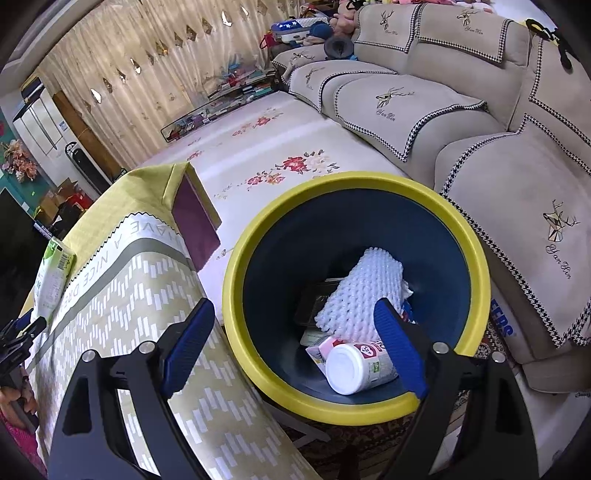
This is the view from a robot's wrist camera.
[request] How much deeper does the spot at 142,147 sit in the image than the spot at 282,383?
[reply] About 1.949 m.
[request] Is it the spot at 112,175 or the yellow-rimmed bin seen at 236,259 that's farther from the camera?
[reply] The spot at 112,175.
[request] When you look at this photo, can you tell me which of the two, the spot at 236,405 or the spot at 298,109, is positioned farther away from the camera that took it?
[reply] The spot at 298,109.
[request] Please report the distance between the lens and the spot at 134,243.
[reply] About 0.196 m.
